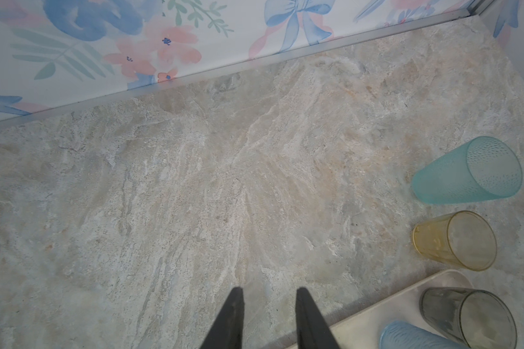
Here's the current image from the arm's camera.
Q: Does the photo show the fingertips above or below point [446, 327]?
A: above
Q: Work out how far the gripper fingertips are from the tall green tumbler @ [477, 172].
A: 33.7 cm
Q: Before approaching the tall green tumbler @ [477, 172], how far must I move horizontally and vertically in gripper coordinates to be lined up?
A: 27.2 cm to the right and 4.1 cm down
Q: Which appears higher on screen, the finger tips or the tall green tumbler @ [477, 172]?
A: the tall green tumbler @ [477, 172]
